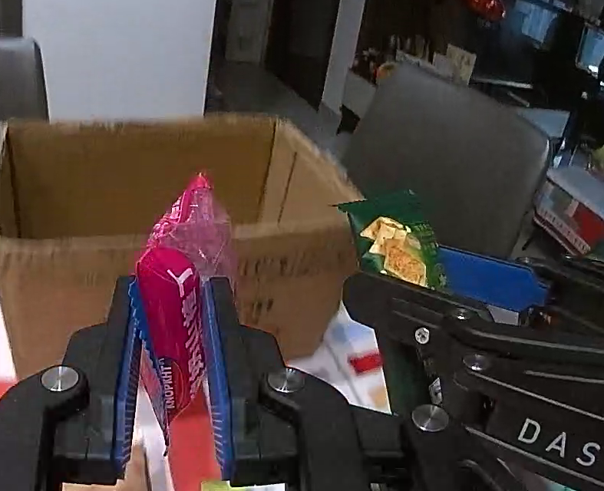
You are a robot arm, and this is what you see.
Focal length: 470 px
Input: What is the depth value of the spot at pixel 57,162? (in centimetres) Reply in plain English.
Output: The estimated depth of the spot at pixel 57,162 from the camera is 32.2 centimetres.
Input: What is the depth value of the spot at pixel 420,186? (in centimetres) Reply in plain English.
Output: The estimated depth of the spot at pixel 420,186 from the camera is 82.0 centimetres.
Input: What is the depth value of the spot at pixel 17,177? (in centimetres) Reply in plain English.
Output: The estimated depth of the spot at pixel 17,177 from the camera is 31.3 centimetres.
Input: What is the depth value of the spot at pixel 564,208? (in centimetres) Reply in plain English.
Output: The estimated depth of the spot at pixel 564,208 from the camera is 182.3 centimetres.
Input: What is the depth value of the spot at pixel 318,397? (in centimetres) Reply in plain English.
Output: The estimated depth of the spot at pixel 318,397 from the camera is 8.3 centimetres.
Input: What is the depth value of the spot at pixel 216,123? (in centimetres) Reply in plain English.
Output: The estimated depth of the spot at pixel 216,123 from the camera is 36.7 centimetres.
